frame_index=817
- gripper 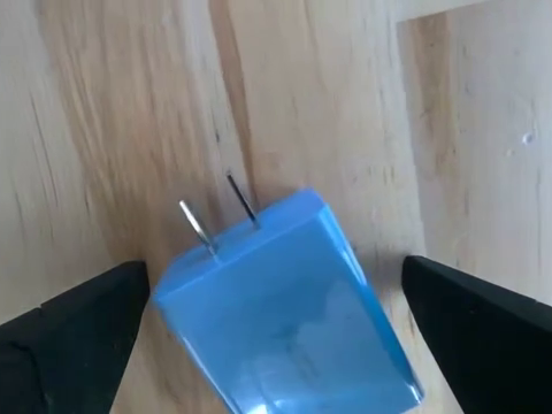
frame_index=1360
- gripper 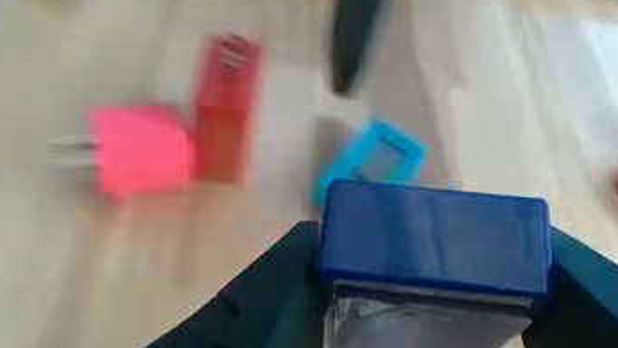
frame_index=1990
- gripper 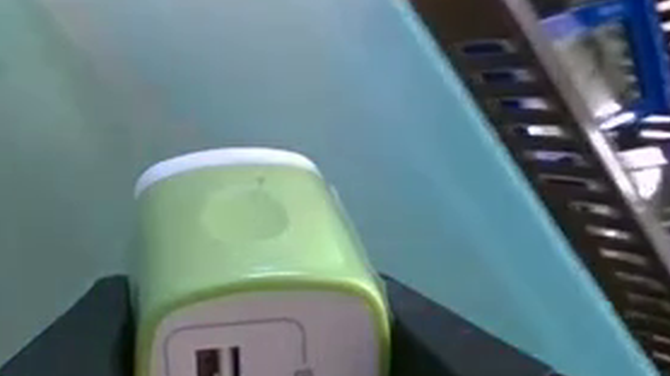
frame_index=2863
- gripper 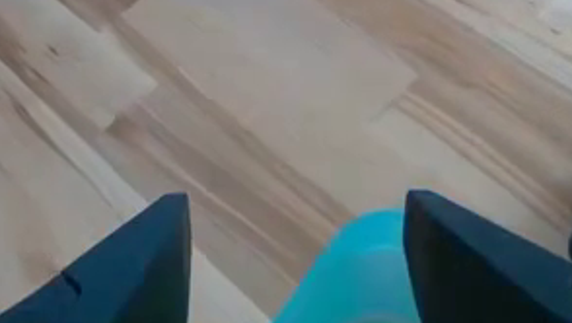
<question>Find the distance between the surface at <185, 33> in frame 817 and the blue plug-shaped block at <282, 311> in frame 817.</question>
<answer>6.4 cm.</answer>
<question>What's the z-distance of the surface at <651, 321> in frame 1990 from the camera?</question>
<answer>17.6 cm.</answer>
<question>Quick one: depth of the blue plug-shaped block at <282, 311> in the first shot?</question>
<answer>7.5 cm.</answer>
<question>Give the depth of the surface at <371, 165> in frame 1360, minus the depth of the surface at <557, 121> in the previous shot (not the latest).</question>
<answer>15.6 cm.</answer>
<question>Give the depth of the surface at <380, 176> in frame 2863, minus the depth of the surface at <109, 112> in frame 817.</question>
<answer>18.3 cm.</answer>
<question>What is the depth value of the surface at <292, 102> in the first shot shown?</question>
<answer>8.6 cm.</answer>
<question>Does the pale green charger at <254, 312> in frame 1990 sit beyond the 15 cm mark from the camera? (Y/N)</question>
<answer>N.</answer>
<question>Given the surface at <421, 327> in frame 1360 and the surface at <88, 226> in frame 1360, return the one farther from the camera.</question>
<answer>The surface at <88, 226> in frame 1360.</answer>
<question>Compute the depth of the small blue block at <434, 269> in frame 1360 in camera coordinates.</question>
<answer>8.3 cm.</answer>
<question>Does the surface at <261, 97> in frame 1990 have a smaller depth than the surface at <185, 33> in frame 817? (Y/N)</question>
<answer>N.</answer>
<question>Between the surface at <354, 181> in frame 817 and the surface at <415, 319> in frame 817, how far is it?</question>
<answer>4.0 cm.</answer>
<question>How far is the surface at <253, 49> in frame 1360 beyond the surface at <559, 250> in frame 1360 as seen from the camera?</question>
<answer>18.8 cm.</answer>
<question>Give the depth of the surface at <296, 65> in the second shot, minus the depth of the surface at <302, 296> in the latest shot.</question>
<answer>18.0 cm.</answer>
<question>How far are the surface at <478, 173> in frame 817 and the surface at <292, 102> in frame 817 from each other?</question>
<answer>4.8 cm.</answer>
